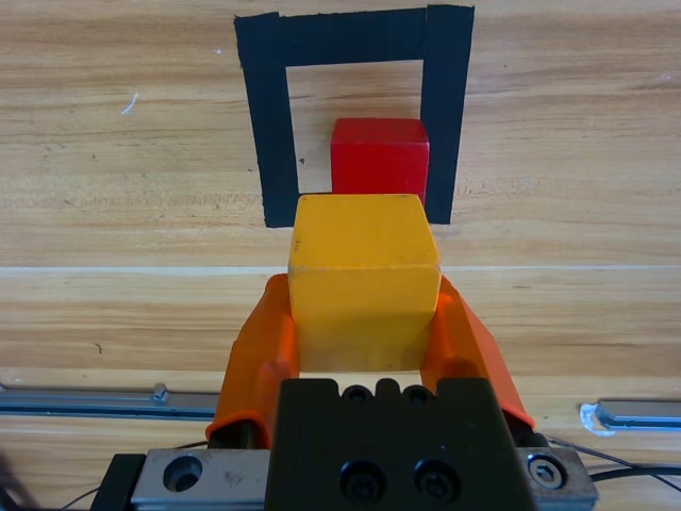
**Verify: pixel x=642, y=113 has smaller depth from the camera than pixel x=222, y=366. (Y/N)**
Y

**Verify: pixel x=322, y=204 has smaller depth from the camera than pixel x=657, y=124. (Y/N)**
Y

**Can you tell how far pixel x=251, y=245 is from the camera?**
about 9.6 inches

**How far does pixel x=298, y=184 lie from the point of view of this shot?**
about 8.7 inches

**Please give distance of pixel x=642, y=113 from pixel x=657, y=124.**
about 0.4 inches

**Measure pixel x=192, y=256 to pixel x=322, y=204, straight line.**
about 5.8 inches

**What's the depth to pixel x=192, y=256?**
about 9.8 inches

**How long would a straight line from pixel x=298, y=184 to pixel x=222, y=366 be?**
about 6.1 inches

